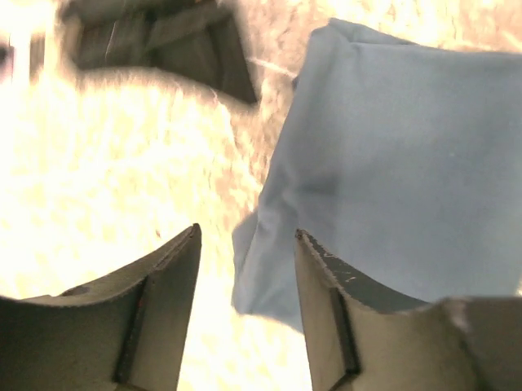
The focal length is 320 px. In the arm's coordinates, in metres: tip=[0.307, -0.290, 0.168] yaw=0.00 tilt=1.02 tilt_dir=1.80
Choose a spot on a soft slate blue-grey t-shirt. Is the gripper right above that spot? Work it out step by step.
Soft slate blue-grey t-shirt: pixel (395, 164)
Going straight down, the gripper lands at: (314, 232)
Error right in the image ≈ 0.070 m
Error up in the image ≈ 0.054 m
Image right, in the arm's axes = (cos(yaw), sin(yaw)) = (cos(0.00), sin(0.00)) = (1.000, 0.000)
Image up, in the arm's axes = (-sin(yaw), cos(yaw)) = (0.000, 1.000)
Move = error right × image right + error up × image up = 0.070 × (1.000, 0.000) + 0.054 × (0.000, 1.000) = (0.070, 0.054) m
Target = tip + move = (0.307, -0.290) + (0.070, 0.054) = (0.377, -0.236) m
Distance to move = √(0.070² + 0.054²) = 0.088 m
Lined up (within 0.02 m)? 0.088 ≥ 0.02, so no
